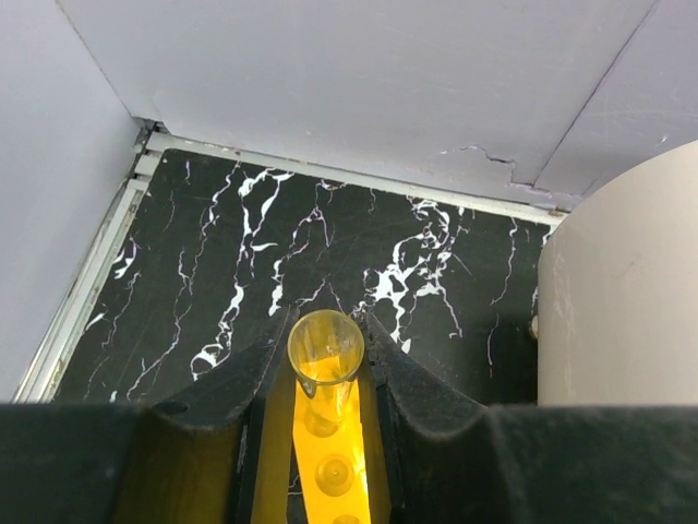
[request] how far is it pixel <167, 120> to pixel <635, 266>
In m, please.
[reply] roughly 0.413 m
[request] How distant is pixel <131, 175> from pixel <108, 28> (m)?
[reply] roughly 0.145 m
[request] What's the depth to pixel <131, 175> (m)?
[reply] roughly 0.466 m
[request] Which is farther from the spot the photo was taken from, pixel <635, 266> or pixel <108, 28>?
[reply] pixel <108, 28>
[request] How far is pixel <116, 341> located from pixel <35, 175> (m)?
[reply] roughly 0.147 m
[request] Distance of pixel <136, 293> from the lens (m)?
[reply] roughly 0.399 m
